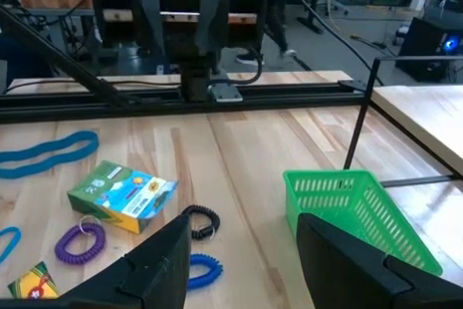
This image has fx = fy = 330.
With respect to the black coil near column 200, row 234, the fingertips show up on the right side of the frame.
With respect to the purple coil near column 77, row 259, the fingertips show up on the right side of the frame.
